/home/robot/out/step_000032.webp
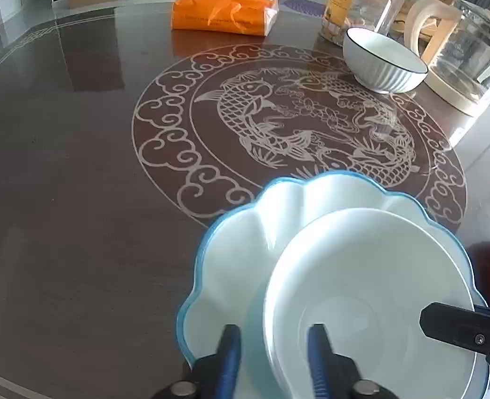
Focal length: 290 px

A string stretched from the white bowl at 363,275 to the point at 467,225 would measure 18 centimetres.
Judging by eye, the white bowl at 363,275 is 14 centimetres from the camera.
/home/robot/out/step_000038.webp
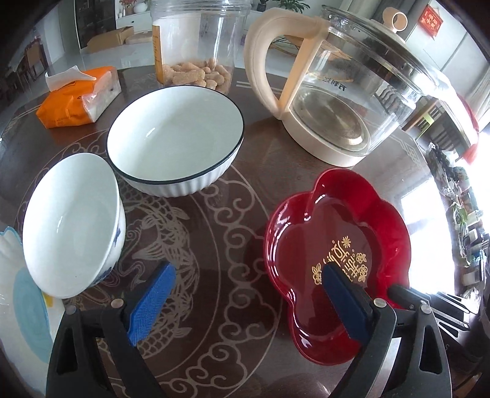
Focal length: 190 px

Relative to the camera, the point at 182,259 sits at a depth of 15 centimetres.
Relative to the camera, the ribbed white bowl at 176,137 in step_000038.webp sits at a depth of 16 centimetres.
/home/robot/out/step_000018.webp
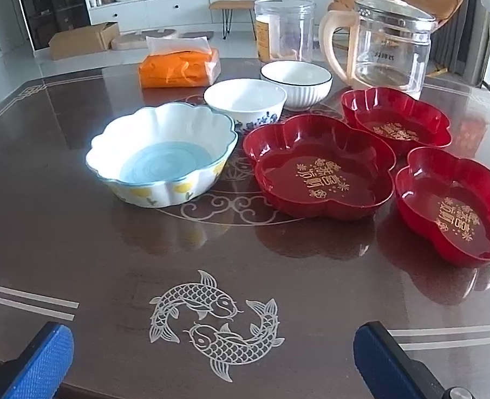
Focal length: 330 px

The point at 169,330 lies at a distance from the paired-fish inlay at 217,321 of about 4 centimetres.
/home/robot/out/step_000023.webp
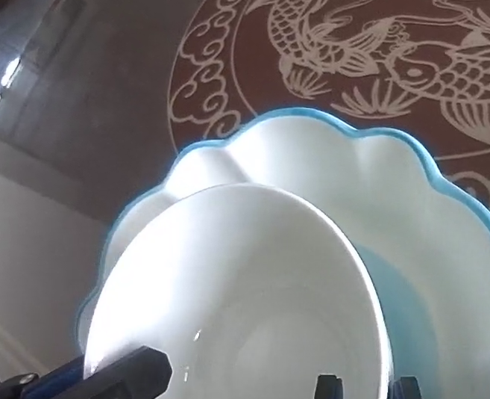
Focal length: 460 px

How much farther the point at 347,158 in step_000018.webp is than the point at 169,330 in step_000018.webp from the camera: 16 centimetres.
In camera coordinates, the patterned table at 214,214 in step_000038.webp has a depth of 17 centimetres.
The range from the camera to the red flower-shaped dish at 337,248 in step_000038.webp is 17 centimetres.
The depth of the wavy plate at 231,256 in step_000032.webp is 14 centimetres.
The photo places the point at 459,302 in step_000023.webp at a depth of 13 centimetres.
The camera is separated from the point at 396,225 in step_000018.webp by 34 centimetres.
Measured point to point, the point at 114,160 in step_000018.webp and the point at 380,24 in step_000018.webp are 47 centimetres apart.
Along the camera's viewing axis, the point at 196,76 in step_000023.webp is 30 centimetres out.
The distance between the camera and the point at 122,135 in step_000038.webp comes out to 12 centimetres.
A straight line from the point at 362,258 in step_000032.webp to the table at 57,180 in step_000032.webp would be 24 centimetres long.
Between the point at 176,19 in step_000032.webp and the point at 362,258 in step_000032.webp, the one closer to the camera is the point at 362,258 in step_000032.webp.
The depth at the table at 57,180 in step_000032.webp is 21 centimetres.
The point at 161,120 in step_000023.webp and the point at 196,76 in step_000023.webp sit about 4 centimetres from each other.
